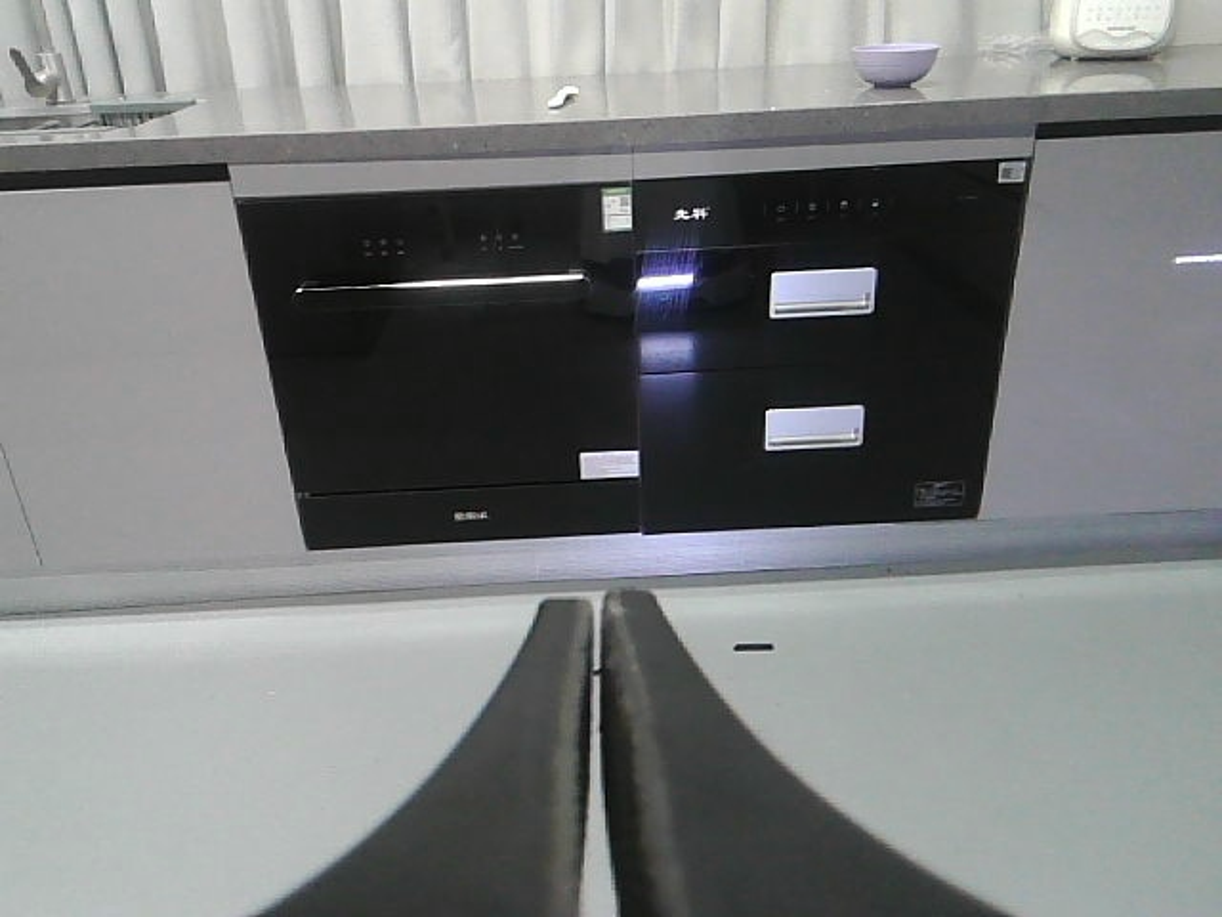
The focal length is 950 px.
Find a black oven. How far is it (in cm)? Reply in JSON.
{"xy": [449, 363], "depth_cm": 150.0}
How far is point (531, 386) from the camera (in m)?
1.523
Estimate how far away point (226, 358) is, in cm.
148.5
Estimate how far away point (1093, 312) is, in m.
1.485
